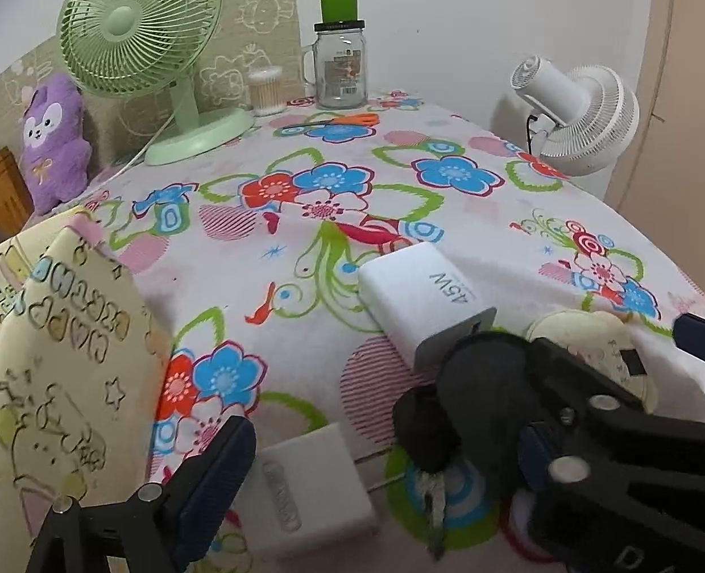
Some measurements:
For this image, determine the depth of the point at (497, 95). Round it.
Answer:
Approximately 69 centimeters.
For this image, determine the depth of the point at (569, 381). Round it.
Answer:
Approximately 9 centimeters.
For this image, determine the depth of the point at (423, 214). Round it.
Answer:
Approximately 25 centimeters.
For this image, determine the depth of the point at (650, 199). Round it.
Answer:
Approximately 83 centimeters.
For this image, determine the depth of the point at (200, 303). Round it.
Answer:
Approximately 20 centimeters.
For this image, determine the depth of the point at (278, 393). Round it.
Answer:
Approximately 15 centimeters.
